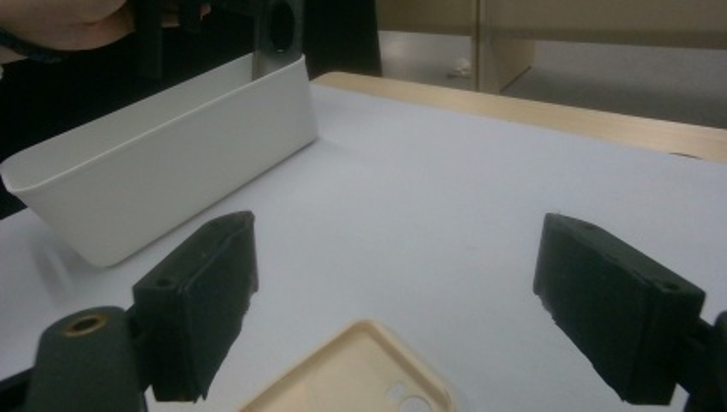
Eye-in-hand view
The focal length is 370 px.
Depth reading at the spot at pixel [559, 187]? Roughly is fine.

12 inches.

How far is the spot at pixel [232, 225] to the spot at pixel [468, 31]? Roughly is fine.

75 inches.

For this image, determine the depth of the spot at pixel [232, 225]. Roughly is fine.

3 inches.

